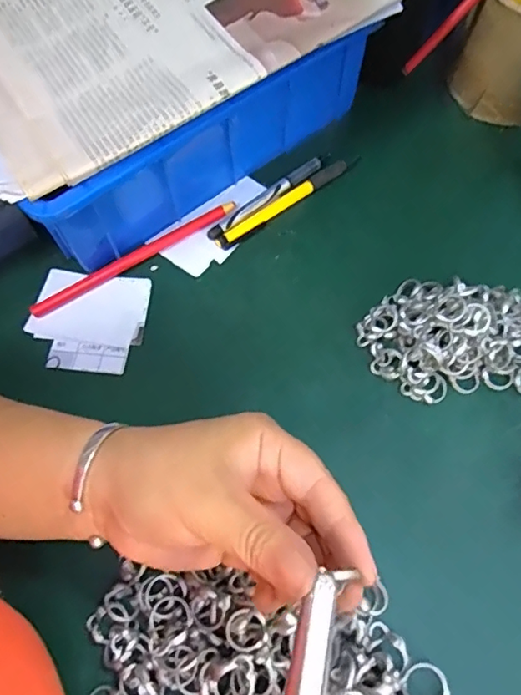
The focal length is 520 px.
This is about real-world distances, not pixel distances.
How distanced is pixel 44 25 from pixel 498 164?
35.8 centimetres

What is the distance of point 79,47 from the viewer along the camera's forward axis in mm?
344

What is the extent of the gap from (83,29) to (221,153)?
121mm

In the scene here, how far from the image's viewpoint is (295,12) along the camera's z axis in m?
0.331

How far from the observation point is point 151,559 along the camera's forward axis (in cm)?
23.0

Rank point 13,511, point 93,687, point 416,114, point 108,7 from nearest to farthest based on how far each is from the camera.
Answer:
point 13,511 → point 93,687 → point 108,7 → point 416,114

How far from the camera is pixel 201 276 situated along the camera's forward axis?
384mm

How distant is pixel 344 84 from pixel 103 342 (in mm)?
275

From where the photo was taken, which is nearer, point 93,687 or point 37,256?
point 93,687

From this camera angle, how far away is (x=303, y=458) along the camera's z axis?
0.736 ft

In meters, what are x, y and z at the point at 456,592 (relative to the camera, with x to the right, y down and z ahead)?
(0.114, 0.143, 0.300)

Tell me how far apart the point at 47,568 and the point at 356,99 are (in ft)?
1.402

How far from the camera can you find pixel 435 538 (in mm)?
312

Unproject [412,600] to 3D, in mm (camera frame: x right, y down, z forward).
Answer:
(88, 147, 300)

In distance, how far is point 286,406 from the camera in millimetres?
344

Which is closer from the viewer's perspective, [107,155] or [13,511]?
[13,511]

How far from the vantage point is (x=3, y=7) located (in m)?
0.365

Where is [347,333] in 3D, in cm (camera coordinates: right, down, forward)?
(6.1, -1.0, 36.3)

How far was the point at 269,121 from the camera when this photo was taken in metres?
0.382

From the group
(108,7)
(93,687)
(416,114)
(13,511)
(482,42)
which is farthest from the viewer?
(416,114)

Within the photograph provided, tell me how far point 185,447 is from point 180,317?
0.549ft

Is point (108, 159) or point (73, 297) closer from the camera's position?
point (108, 159)

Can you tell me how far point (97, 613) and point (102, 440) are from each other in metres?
0.121
